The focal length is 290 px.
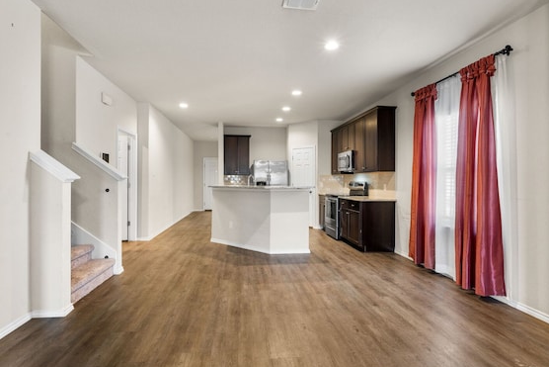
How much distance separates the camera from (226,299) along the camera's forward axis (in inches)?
115

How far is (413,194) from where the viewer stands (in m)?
4.14

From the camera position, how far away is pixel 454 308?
2783 mm

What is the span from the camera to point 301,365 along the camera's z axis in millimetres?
1885

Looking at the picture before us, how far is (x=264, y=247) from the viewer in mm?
4861

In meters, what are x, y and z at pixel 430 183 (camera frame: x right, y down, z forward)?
(2.04, 0.00, 3.82)

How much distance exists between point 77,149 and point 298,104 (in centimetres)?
387

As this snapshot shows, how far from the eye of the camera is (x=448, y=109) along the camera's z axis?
3568 mm

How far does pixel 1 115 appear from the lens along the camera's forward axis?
2105 millimetres

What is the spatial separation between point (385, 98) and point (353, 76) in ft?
4.50

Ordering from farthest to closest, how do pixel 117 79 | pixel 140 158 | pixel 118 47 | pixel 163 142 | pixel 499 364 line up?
1. pixel 163 142
2. pixel 140 158
3. pixel 117 79
4. pixel 118 47
5. pixel 499 364

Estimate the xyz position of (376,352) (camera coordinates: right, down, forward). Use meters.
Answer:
(0.71, 1.17, 2.04)

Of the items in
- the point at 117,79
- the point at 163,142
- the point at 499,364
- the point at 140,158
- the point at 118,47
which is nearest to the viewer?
the point at 499,364

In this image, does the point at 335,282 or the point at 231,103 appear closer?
the point at 335,282

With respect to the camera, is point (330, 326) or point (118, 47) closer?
point (330, 326)

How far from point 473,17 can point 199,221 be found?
7433 mm

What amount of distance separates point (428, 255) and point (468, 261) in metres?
0.74

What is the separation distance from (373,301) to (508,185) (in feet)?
5.58

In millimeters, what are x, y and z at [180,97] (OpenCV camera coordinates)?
(-1734, -1578, 5184)

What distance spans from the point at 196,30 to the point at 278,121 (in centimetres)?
464

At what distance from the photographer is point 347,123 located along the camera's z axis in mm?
6173

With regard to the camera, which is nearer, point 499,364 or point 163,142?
point 499,364

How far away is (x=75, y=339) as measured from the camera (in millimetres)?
2140
